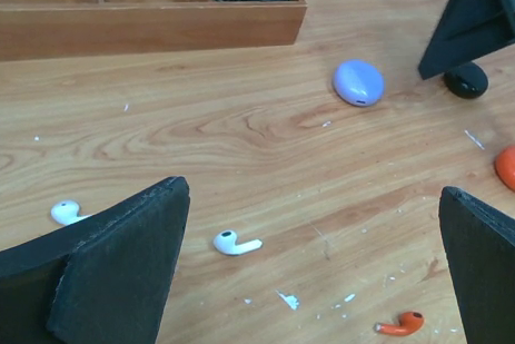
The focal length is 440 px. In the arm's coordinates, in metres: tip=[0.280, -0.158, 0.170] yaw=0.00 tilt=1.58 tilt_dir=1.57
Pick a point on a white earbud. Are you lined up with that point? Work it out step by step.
White earbud: pixel (225, 241)
Going straight down, the gripper lands at: (240, 329)
Offset right in the image: about -0.018 m
Offset up in the image: about 0.050 m
Image right, in the arm's axes = (cos(yaw), sin(yaw)) = (cos(0.00), sin(0.00)) = (1.000, 0.000)
Image up, in the arm's axes = (-sin(yaw), cos(yaw)) = (0.000, 1.000)
Move = offset right * image right + offset up * image up = -0.018 * (1.000, 0.000) + 0.050 * (0.000, 1.000) = (-0.018, 0.050) m
New position = tip + move = (0.280, -0.158) + (-0.018, 0.050) = (0.262, -0.108) m
Length of the move = sqrt((-0.018)^2 + 0.050^2) = 0.053 m
Lined up (within 0.02 m)? 0.053 >= 0.02, so no
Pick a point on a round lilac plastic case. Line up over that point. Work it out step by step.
Round lilac plastic case: pixel (358, 84)
Going straight down, the gripper lands at: (240, 329)
Offset right in the image: about 0.078 m
Offset up in the image: about 0.218 m
Image right, in the arm's axes = (cos(yaw), sin(yaw)) = (cos(0.00), sin(0.00)) = (1.000, 0.000)
Image up, in the arm's axes = (-sin(yaw), cos(yaw)) = (0.000, 1.000)
Move = offset right * image right + offset up * image up = 0.078 * (1.000, 0.000) + 0.218 * (0.000, 1.000) = (0.078, 0.218) m
New position = tip + move = (0.280, -0.158) + (0.078, 0.218) = (0.358, 0.060) m
Length of the move = sqrt(0.078^2 + 0.218^2) = 0.232 m
Lined up to begin with (within 0.02 m)? 0.232 >= 0.02, so no
